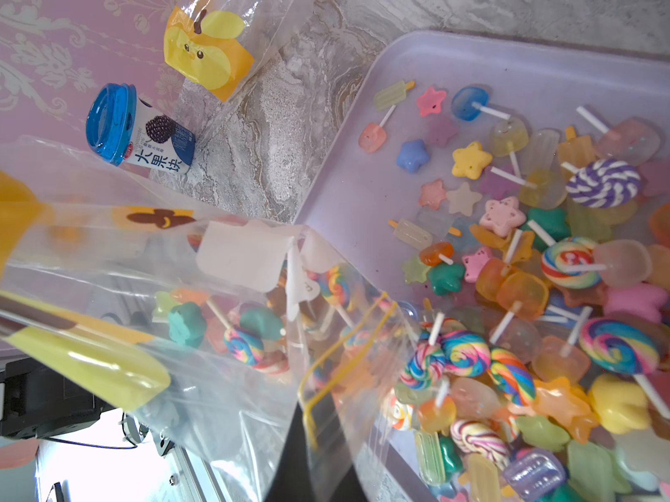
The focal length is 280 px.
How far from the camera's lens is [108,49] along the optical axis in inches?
16.19

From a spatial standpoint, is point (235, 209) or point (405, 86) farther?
point (235, 209)

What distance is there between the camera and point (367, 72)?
0.264 m

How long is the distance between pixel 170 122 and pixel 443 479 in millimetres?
466

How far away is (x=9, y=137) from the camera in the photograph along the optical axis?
37.9 centimetres

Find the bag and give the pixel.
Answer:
(118,269)

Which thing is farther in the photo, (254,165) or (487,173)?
(254,165)

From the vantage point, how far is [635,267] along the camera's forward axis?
0.470 ft

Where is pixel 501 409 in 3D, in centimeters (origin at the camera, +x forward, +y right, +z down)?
(16.5, 9.0, 8.1)

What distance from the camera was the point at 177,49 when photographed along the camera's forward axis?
30.8 cm

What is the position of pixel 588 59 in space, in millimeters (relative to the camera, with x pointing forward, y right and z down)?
(175, 146, -104)

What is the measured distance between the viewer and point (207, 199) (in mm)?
377

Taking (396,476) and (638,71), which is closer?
(638,71)

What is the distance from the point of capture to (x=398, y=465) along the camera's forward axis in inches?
8.13

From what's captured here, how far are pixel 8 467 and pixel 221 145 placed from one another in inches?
36.39

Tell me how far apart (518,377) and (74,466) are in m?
0.766

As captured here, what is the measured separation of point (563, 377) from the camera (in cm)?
15.1

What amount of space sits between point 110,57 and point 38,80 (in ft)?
0.342
